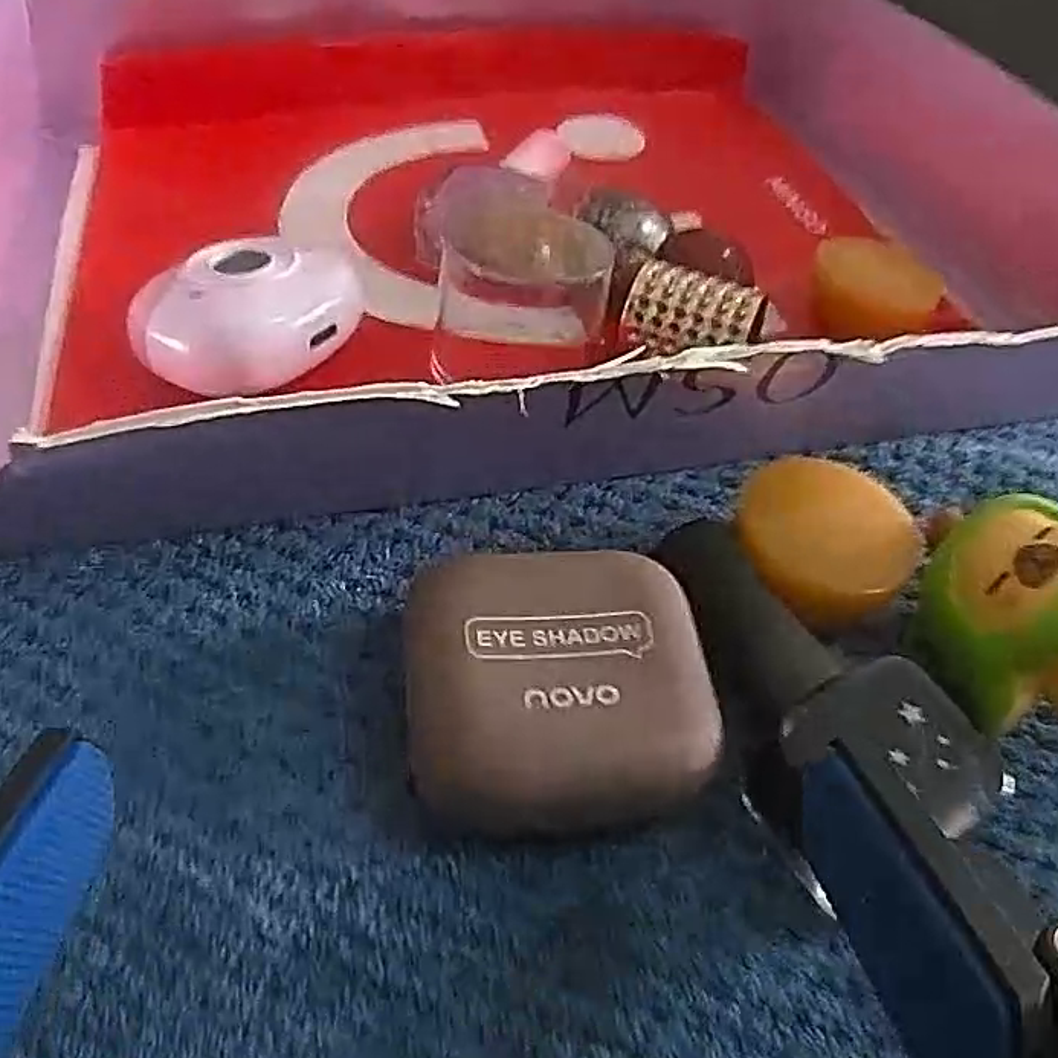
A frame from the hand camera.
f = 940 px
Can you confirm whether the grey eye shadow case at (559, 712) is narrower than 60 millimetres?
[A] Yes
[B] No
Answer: [A]
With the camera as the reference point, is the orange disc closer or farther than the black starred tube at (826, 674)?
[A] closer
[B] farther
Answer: [B]
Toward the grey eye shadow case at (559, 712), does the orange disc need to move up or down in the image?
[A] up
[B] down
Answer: [B]
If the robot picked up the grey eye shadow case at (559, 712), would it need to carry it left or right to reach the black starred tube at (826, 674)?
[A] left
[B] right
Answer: [B]
